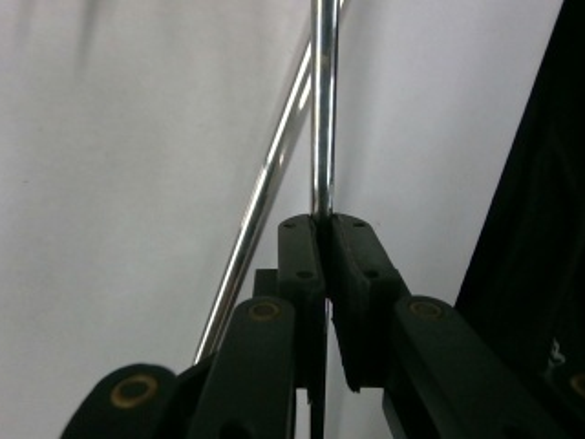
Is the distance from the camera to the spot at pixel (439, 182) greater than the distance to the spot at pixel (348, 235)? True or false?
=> true
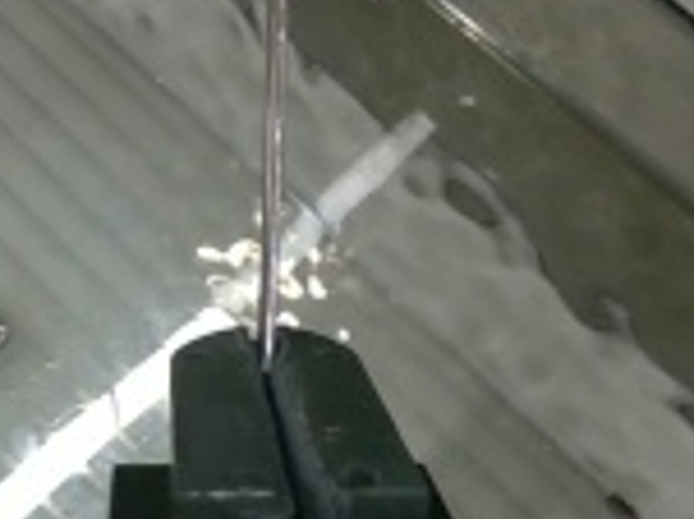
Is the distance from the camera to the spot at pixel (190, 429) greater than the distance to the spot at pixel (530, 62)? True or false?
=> false
